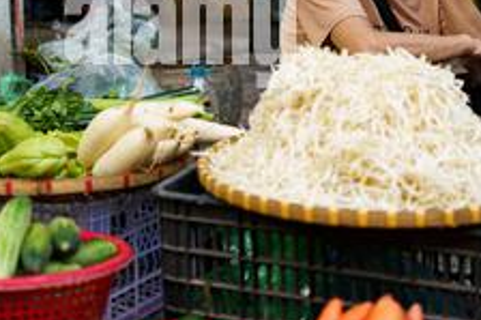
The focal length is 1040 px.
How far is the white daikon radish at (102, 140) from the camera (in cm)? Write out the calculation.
Opposite edges: (134, 102), (78, 160)
Physical size ≈ 26.0 cm
Size in the image = sqrt((134 - 78)^2 + (160 - 102)^2) = 81 px
Distance from the camera = focal length * physical size / size in the image = 1040 * 26.0 / 81 = 333.8 cm
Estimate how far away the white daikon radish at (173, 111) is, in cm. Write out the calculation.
Opposite edges: (133, 110), (204, 110)
Physical size ≈ 25.5 cm
Size in the image = 204 - 133 = 71 px
Distance from the camera = focal length * physical size / size in the image = 1040 * 25.5 / 71 = 373.5 cm
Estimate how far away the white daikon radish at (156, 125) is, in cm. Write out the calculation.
Opposite edges: (136, 117), (175, 136)
Physical size ≈ 14.1 cm
Size in the image = sqrt((175 - 136)^2 + (136 - 117)^2) = 43 px
Distance from the camera = focal length * physical size / size in the image = 1040 * 14.1 / 43 = 341.0 cm
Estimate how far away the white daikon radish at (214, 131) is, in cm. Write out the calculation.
Opposite edges: (179, 122), (240, 134)
Physical size ≈ 21.9 cm
Size in the image = sqrt((240 - 179)^2 + (134 - 122)^2) = 62 px
Distance from the camera = focal length * physical size / size in the image = 1040 * 21.9 / 62 = 367.4 cm
